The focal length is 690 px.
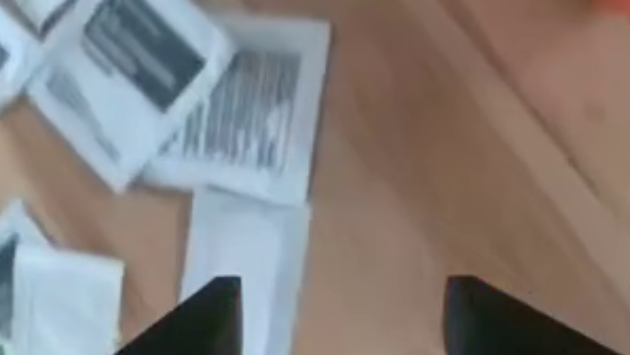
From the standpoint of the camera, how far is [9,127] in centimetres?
21.1

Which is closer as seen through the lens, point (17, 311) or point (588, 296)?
point (588, 296)

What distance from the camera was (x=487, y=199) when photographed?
7.61 inches

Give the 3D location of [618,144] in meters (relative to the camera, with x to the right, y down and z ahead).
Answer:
(0.082, -0.009, 0.188)

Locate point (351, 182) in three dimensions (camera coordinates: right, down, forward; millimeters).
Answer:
(10, 2, 198)

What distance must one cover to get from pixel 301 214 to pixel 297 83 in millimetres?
38

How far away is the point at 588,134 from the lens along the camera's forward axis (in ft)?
0.620

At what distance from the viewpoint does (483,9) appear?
0.628 feet

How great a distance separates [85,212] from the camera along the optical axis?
0.209 metres

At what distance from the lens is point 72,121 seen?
0.208 m

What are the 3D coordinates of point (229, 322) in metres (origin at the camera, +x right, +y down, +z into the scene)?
(-0.011, 0.019, 0.088)

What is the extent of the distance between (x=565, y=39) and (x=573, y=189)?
0.041 m

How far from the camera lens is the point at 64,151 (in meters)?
0.209

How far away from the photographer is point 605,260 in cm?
19.0

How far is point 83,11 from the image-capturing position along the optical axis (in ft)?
0.675

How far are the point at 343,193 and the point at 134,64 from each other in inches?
2.90

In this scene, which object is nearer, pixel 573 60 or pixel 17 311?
pixel 573 60

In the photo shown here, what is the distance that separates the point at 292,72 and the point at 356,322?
0.075 metres

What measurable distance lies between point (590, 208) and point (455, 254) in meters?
0.038

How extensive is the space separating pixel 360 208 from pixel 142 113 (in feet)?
0.233
